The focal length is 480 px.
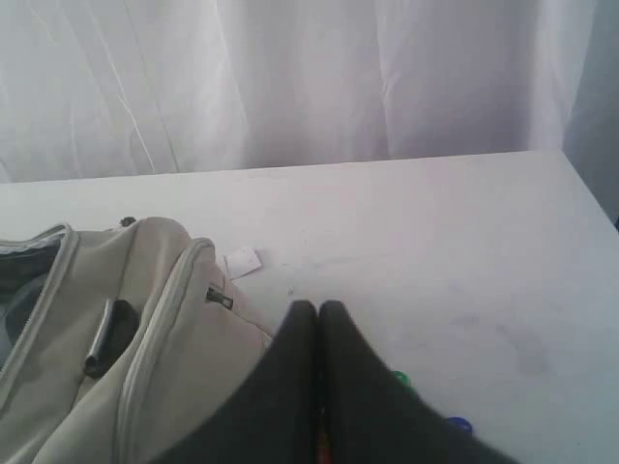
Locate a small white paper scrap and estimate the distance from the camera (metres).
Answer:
(240, 262), 0.623 metres

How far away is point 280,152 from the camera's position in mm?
890

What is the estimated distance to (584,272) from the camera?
0.525m

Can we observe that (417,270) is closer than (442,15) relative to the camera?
Yes

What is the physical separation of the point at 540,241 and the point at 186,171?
0.644 m

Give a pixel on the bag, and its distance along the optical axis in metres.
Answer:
(165, 320), 0.290 metres

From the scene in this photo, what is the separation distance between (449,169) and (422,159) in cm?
5.4

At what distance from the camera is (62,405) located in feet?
0.900

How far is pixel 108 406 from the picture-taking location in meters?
0.251

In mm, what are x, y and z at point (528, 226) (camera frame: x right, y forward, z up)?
(276, 603, -19)

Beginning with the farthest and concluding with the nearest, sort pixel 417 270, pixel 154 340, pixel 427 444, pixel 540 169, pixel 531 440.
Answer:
pixel 540 169 → pixel 417 270 → pixel 531 440 → pixel 154 340 → pixel 427 444

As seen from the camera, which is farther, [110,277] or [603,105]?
[603,105]

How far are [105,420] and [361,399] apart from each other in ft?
0.723

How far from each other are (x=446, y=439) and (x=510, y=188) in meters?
0.673

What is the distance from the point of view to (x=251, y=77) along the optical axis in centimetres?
80.9

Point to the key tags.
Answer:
[401,380]

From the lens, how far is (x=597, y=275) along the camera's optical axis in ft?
1.700

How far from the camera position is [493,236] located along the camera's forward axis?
0.597 meters

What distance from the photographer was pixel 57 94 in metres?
0.870

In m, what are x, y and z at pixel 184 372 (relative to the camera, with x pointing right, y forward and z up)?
(-0.079, 0.306, -0.103)
